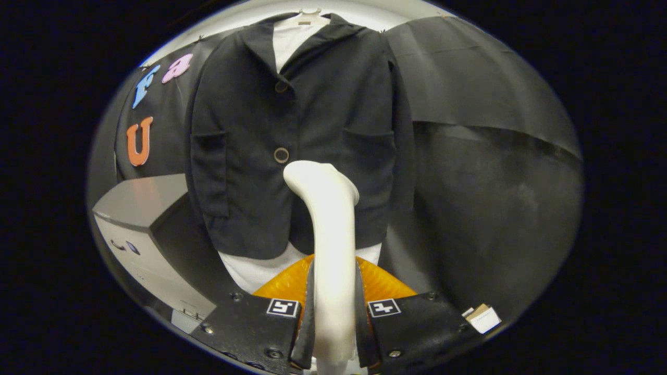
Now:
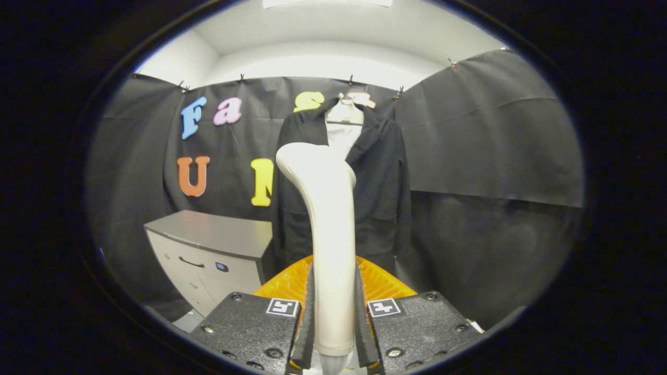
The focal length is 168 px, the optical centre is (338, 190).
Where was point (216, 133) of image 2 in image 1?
[162, 91]
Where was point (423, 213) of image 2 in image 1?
[419, 154]
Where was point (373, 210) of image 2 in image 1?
[351, 120]
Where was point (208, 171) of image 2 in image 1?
[151, 132]
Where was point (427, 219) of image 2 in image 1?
[425, 161]
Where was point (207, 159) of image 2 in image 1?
[151, 119]
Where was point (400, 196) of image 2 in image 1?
[395, 107]
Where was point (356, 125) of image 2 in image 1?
[320, 24]
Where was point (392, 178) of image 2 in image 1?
[379, 77]
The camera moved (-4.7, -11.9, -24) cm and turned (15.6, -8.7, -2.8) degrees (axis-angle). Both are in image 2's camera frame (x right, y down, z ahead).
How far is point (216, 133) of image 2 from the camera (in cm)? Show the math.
Same point in image 1: (162, 91)
Lens distortion: too large to triangulate
Depth by eye: about 77.7 cm
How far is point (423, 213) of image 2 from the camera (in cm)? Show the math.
Same point in image 1: (419, 154)
Lens distortion: too large to triangulate
Depth by eye: about 76.1 cm
